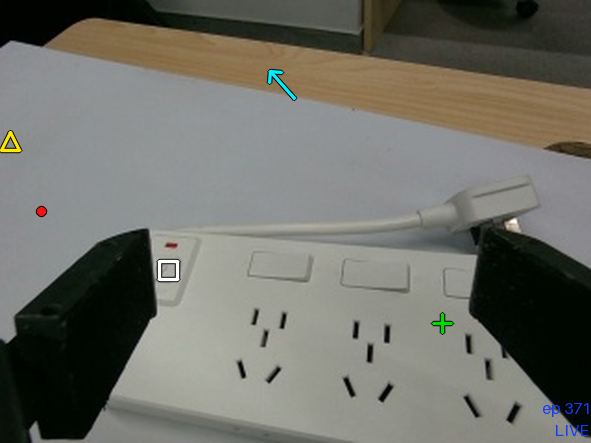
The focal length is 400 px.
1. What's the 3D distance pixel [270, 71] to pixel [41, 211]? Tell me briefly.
Roughly 22.6cm.
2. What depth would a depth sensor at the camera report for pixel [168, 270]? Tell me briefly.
Pixel [168, 270] sits about 19.4cm away.
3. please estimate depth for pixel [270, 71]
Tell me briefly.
That's 37.0cm.
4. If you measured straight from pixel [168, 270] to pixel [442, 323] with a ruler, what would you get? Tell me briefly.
It's about 12.6cm.
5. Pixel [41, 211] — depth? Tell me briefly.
26.8cm from the camera.
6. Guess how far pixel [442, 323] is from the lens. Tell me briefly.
The depth is 16.6cm.
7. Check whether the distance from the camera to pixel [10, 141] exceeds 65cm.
no
